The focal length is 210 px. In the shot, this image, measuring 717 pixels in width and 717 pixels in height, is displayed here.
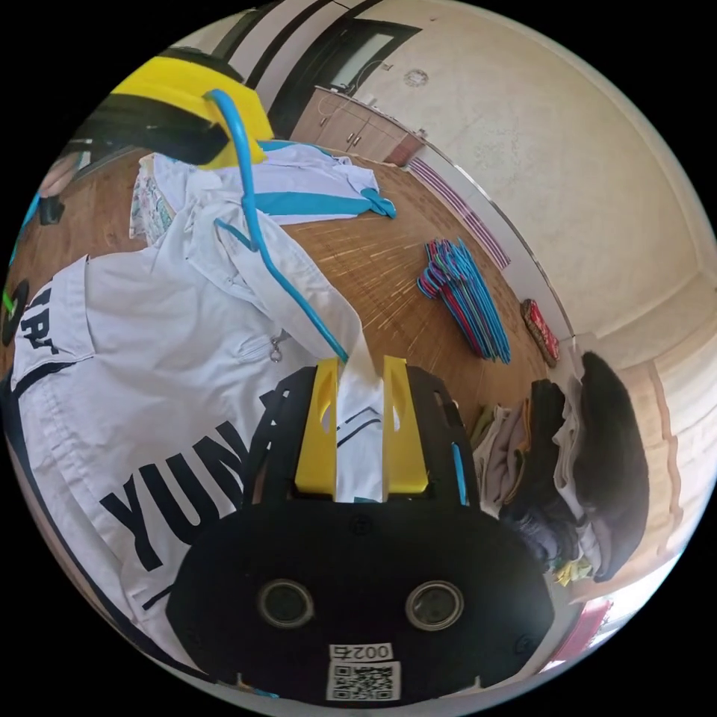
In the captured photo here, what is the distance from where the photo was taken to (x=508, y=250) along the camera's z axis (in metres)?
1.84

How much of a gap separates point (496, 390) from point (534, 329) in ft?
5.22

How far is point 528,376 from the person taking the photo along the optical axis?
117.8 cm

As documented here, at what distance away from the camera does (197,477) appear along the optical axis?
0.19 metres

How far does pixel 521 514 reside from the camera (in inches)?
10.10

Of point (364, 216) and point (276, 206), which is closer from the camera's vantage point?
point (276, 206)

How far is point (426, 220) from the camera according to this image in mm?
1154

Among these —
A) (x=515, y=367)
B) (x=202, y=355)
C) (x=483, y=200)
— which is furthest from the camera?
(x=483, y=200)

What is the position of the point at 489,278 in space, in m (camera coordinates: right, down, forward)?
(1.095, -0.706, 1.500)

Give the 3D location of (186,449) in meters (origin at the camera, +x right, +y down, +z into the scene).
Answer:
(-0.223, 0.112, 0.198)

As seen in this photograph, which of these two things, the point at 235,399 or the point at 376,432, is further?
the point at 376,432

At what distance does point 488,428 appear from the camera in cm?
55.2

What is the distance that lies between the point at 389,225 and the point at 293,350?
0.76m

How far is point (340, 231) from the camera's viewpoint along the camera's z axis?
573 mm

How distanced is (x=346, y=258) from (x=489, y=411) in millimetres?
653

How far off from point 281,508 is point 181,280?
16.53 inches

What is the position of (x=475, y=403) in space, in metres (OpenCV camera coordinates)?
(0.390, 0.143, 0.641)

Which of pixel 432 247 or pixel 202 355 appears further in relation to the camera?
pixel 432 247

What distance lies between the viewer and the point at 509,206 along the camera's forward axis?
155.2cm

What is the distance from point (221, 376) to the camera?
0.28 m

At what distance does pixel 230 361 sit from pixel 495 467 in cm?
62.5

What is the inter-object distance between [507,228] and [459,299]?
2055 mm

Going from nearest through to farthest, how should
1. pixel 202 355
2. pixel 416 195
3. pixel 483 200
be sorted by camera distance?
1. pixel 202 355
2. pixel 416 195
3. pixel 483 200
